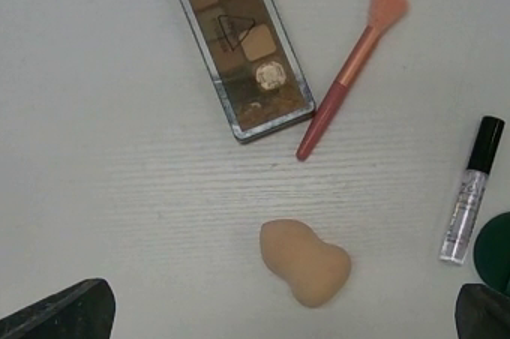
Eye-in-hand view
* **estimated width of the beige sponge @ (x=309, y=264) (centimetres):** 3.1
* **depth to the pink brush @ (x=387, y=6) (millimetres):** 351
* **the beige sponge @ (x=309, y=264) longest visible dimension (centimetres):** 5.4
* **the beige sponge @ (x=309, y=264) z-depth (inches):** 12.5
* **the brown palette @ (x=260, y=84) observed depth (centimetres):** 34.7
